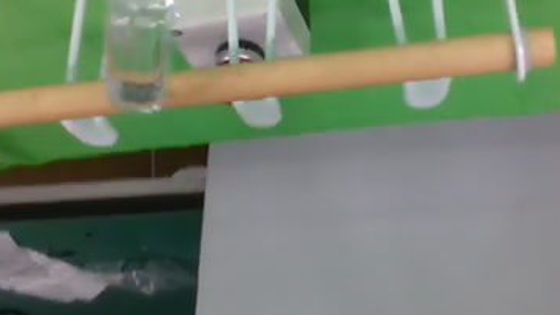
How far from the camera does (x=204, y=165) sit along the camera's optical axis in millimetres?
955

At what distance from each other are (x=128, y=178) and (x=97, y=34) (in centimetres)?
51.4

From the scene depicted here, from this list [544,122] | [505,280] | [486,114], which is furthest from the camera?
[544,122]

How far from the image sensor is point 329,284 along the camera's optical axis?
69.9 cm

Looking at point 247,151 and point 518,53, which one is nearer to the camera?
point 518,53

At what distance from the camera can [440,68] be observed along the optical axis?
0.25 meters

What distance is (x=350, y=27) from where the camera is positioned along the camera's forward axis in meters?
0.50

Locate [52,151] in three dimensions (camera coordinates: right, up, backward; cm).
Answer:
(-20.1, 0.6, -64.8)

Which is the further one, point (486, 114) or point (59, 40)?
point (486, 114)

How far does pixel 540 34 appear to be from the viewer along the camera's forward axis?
9.45 inches

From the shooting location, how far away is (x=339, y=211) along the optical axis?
727 mm

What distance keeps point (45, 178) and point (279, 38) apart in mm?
721

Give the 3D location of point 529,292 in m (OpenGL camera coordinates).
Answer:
(0.230, -0.124, -0.654)

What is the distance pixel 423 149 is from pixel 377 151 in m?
0.05

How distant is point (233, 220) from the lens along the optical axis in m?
0.75

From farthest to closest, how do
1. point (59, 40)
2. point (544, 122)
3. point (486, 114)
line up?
point (544, 122), point (486, 114), point (59, 40)

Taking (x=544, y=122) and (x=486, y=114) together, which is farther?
(x=544, y=122)

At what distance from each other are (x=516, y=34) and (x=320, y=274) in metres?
0.49

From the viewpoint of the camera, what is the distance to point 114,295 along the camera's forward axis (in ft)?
3.91

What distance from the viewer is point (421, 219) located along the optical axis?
27.76 inches

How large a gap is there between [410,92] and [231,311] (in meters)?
0.45

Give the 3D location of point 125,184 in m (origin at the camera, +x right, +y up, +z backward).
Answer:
(-0.209, -0.036, -0.984)

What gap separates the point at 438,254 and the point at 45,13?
41.4 cm
